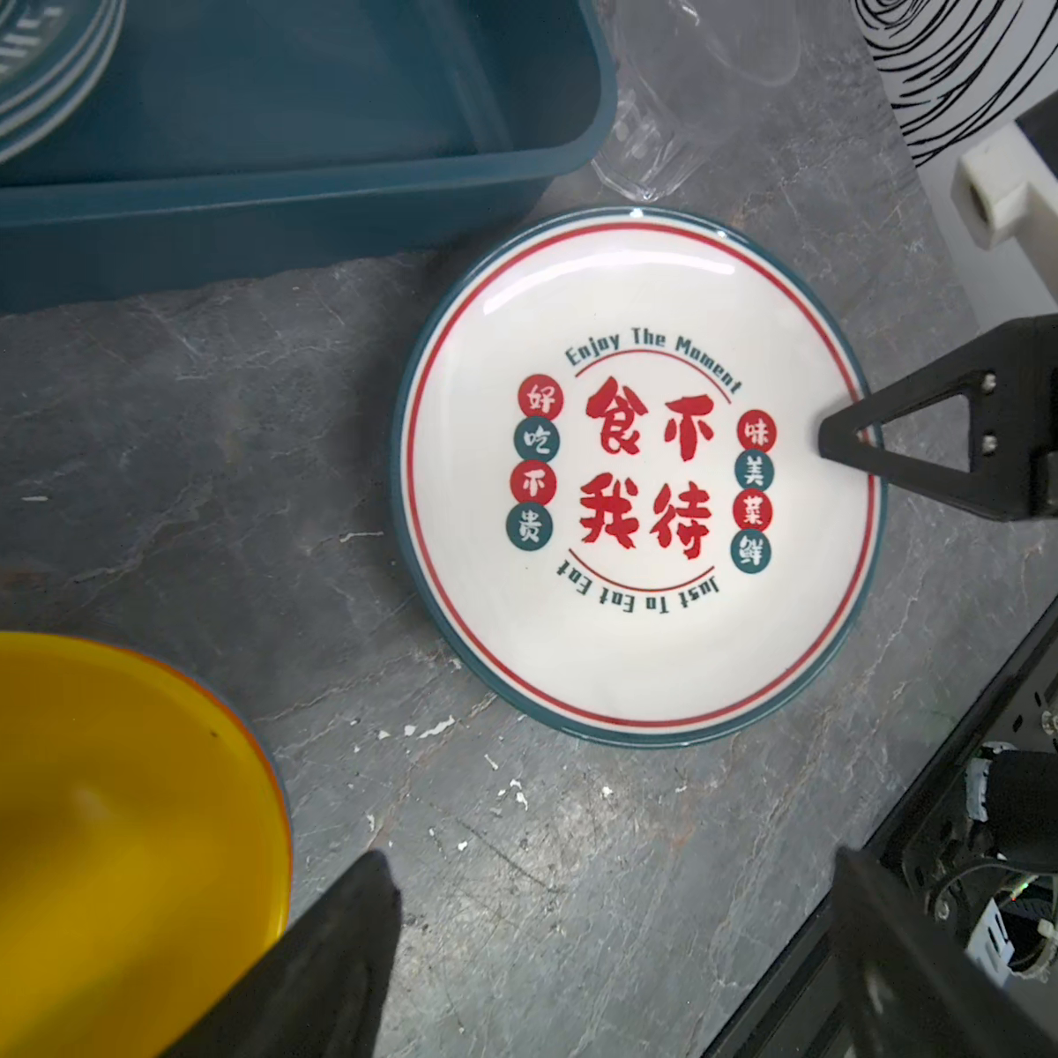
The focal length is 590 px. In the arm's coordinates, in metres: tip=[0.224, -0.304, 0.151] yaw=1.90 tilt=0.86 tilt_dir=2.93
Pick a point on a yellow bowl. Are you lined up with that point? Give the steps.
Yellow bowl: pixel (37, 846)
Where the gripper would land, going straight down: (402, 776)
Offset right in the image ≈ -0.091 m
Offset up in the image ≈ -0.006 m
Image right, in the arm's axes = (cos(yaw), sin(yaw)) = (cos(1.90), sin(1.90)) = (-0.323, 0.946)
Image up, in the arm's axes = (-sin(yaw), cos(yaw)) = (-0.946, -0.323)
Move = offset right × image right + offset up × image up = -0.091 × (-0.323, 0.946) + (-0.006) × (-0.946, -0.323) = (0.035, -0.084) m
Target = tip + move = (0.224, -0.304) + (0.035, -0.084) = (0.259, -0.388) m
Distance to move = √(0.035² + (-0.084)²) = 0.091 m
Lined up (within 0.02 m)? 0.091 ≥ 0.02, so no
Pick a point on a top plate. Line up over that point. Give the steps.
Top plate: pixel (637, 538)
Where the gripper would land, going straight down: (402, 776)
Offset right in the image ≈ 0.079 m
Offset up in the image ≈ 0.085 m
Image right, in the arm's axes = (cos(yaw), sin(yaw)) = (cos(1.90), sin(1.90)) = (-0.323, 0.946)
Image up, in the arm's axes = (-sin(yaw), cos(yaw)) = (-0.946, -0.323)
Move = offset right × image right + offset up × image up = 0.079 × (-0.323, 0.946) + 0.085 × (-0.946, -0.323) = (-0.106, 0.047) m
Target = tip + move = (0.224, -0.304) + (-0.106, 0.047) = (0.118, -0.257) m
Distance to move = √((-0.106)² + 0.047²) = 0.116 m
Lined up already (within 0.02 m)? 0.116 ≥ 0.02, so no
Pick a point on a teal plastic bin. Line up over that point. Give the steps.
Teal plastic bin: pixel (284, 134)
Where the gripper would land, going straight down: (402, 776)
Offset right in the image ≈ -0.064 m
Offset up in the image ≈ 0.227 m
Image right, in the arm's axes = (cos(yaw), sin(yaw)) = (cos(1.90), sin(1.90)) = (-0.323, 0.946)
Image up, in the arm's axes = (-sin(yaw), cos(yaw)) = (-0.946, -0.323)
Move = offset right × image right + offset up × image up = -0.064 × (-0.323, 0.946) + 0.227 × (-0.946, -0.323) = (-0.194, -0.134) m
Target = tip + move = (0.224, -0.304) + (-0.194, -0.134) = (0.030, -0.438) m
Distance to move = √((-0.194)² + (-0.134)²) = 0.236 m
Lined up already (within 0.02 m)? 0.236 ≥ 0.02, so no
